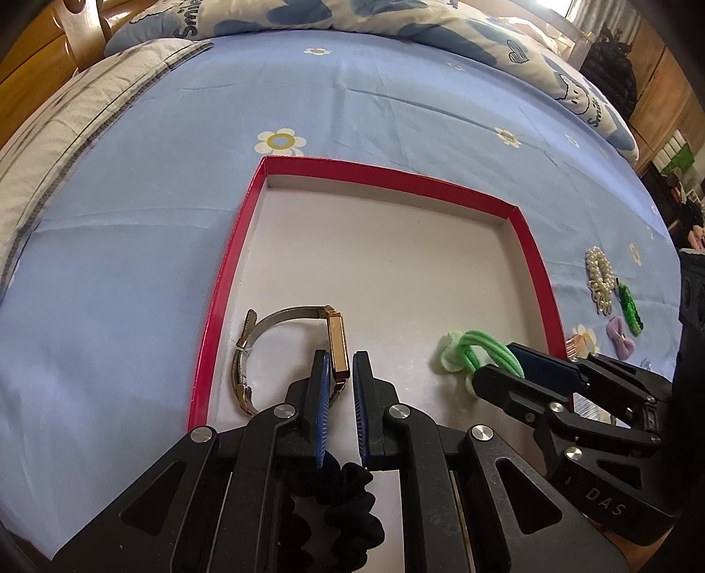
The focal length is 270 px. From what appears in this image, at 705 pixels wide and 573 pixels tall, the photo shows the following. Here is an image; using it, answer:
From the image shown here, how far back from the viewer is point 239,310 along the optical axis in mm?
145

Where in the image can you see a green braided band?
(629, 309)

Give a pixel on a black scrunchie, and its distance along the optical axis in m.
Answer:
(339, 511), 0.088 m

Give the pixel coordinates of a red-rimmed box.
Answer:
[379,172]

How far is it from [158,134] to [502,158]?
1.313 feet

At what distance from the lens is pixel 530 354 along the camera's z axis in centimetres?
12.6

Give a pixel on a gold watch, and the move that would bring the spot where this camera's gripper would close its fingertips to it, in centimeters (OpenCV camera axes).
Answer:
[338,348], offset (-0.1, -0.8, -0.9)

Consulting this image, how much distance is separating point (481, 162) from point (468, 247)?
13.5 cm

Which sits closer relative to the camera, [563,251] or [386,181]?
[386,181]

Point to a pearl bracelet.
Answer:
(600, 282)

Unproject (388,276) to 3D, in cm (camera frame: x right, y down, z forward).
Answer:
(3.0, -0.9, 17.0)

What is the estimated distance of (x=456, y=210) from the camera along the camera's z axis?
7.92 inches

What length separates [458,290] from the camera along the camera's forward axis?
0.566ft

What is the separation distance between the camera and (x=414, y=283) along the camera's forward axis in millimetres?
170

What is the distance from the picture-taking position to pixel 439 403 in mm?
137

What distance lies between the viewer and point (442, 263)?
7.11 inches

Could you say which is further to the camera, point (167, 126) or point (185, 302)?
point (167, 126)

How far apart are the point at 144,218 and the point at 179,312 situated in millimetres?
92

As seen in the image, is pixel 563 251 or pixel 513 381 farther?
pixel 563 251

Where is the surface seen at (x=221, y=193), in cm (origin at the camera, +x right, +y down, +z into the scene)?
(-8.9, -7.3, 18.2)

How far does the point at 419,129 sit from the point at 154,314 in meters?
0.30

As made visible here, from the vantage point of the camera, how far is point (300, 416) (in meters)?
0.08

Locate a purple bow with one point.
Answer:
(620, 340)
